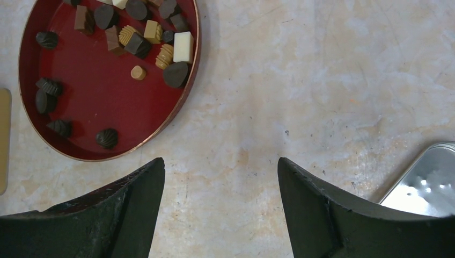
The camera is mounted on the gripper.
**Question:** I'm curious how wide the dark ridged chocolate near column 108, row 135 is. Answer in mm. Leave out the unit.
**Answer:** 27

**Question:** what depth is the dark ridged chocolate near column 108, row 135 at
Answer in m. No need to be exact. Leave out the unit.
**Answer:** 0.31

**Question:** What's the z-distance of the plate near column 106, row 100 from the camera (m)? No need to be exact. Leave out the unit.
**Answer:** 0.33

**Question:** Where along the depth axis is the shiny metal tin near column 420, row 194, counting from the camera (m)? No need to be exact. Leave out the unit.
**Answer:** 0.22

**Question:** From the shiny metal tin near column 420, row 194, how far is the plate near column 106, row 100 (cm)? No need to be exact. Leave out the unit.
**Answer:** 39

